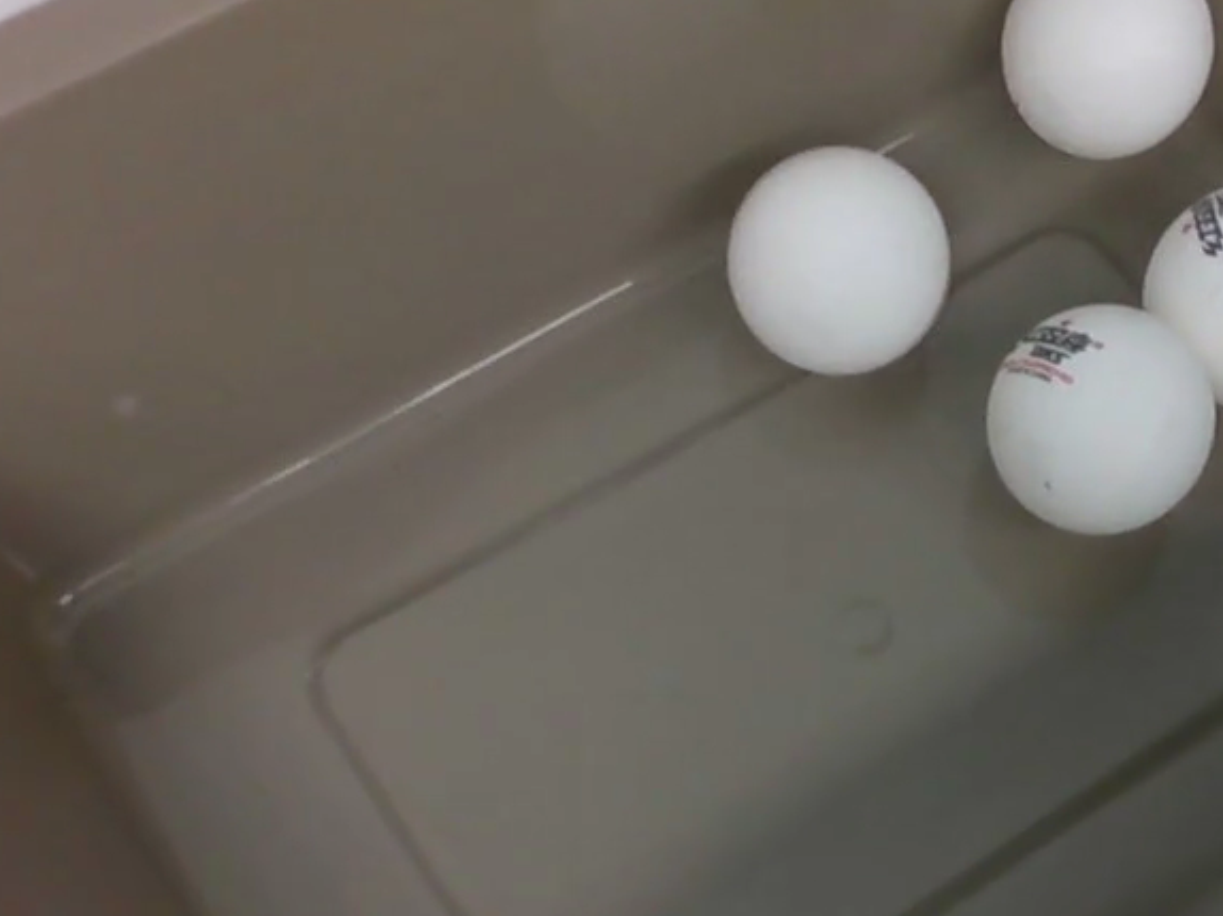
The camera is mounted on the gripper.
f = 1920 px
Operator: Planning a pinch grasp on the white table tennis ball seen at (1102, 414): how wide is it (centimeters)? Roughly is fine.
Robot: 4 centimeters
